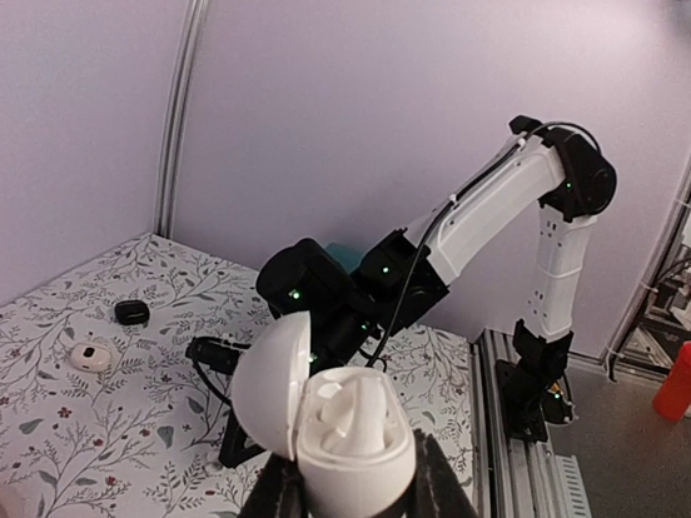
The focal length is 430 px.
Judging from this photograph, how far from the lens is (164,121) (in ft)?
2.621

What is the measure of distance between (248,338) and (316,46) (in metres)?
0.524

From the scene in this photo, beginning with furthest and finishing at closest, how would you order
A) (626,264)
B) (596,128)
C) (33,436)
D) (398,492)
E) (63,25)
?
(626,264)
(596,128)
(63,25)
(33,436)
(398,492)

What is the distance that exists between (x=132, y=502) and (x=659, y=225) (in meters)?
0.936

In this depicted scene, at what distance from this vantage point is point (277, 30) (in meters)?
0.719

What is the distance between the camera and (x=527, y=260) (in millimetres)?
775

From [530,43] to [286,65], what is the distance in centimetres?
44.9

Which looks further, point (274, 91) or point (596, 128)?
point (274, 91)

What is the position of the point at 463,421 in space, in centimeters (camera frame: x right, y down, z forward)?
(16.7, 23.3, 56.6)

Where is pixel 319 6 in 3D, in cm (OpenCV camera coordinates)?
(-4.9, -46.1, 68.8)

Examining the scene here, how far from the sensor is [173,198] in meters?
0.884

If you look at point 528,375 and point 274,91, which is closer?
point 528,375

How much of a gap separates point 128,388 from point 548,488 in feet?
1.796

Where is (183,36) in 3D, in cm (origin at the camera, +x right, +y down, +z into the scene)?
(-33.0, -44.3, 73.7)

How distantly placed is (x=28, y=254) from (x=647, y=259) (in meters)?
1.110

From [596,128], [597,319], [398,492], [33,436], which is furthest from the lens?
[597,319]

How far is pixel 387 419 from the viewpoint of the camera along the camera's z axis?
87 mm

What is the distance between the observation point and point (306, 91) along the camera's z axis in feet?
2.456

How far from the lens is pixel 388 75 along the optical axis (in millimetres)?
707

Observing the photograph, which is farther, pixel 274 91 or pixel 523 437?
pixel 274 91

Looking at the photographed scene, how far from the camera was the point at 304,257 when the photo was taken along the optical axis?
1.242 feet

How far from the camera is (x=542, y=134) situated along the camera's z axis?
0.404 m
